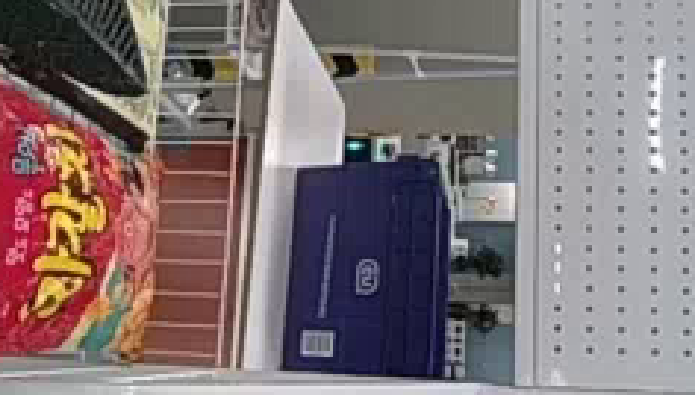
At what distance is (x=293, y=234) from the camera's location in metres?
1.444

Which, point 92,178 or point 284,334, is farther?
point 284,334

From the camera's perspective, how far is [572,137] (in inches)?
20.21

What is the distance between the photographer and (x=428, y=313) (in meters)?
1.284

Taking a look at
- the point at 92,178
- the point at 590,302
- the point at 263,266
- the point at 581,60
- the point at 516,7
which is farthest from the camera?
the point at 516,7

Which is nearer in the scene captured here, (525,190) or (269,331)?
(525,190)

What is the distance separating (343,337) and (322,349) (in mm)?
51

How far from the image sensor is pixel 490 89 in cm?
255.1

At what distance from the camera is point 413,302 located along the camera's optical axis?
1.302 meters

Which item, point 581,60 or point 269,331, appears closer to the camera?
point 581,60

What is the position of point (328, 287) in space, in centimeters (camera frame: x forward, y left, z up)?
(137.8, 4.0, -19.5)

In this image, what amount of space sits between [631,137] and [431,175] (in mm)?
874

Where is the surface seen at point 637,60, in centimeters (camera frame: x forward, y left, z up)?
(51.9, -23.9, 11.3)

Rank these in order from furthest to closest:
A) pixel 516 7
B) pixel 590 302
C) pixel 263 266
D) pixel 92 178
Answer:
pixel 516 7, pixel 263 266, pixel 590 302, pixel 92 178

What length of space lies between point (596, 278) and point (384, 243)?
2.926 ft

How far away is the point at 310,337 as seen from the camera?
1.352 meters

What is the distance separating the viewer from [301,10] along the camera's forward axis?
8.349 ft

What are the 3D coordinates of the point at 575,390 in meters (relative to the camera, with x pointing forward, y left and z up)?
(0.451, -0.169, -0.143)

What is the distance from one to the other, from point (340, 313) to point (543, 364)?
2.946ft

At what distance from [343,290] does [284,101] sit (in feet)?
1.414

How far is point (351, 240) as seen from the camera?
1392 mm

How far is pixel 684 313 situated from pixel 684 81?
0.190 metres

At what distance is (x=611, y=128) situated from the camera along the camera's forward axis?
0.509 m
